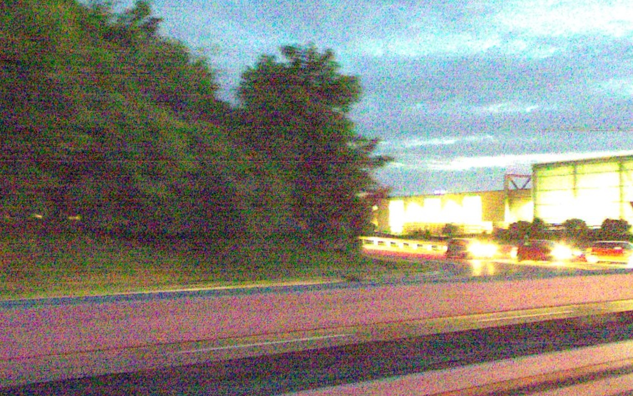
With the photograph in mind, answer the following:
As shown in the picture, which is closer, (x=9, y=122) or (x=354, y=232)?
(x=9, y=122)

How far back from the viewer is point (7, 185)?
58.3 feet

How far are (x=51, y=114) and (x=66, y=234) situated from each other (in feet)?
13.3

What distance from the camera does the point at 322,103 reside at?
31283 mm

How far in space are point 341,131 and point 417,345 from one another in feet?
82.6

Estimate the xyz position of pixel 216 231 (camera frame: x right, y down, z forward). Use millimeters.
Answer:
(-3769, 1199, 22870)

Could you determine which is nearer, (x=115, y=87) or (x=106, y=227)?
(x=106, y=227)

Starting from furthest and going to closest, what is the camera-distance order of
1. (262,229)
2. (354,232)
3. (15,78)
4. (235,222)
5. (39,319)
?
(354,232) → (262,229) → (235,222) → (15,78) → (39,319)

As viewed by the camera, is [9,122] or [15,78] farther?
[15,78]

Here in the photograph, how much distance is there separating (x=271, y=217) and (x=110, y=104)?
7.34 m

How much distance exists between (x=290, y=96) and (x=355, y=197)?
6.86 m

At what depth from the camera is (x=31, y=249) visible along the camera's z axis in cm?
1816

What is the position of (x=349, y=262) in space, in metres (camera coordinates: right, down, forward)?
(1.55, 3.04, 30.86)

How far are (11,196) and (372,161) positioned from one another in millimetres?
18429

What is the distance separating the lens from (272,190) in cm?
2475

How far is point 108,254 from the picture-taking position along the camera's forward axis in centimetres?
1956

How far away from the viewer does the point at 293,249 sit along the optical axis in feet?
90.2

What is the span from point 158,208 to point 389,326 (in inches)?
738

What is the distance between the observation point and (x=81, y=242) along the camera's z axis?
19571 millimetres

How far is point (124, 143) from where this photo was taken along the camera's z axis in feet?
66.0

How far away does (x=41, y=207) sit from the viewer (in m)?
18.4

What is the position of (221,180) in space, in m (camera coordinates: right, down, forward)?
(-3.69, -0.67, 23.65)

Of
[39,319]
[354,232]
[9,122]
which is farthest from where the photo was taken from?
[354,232]
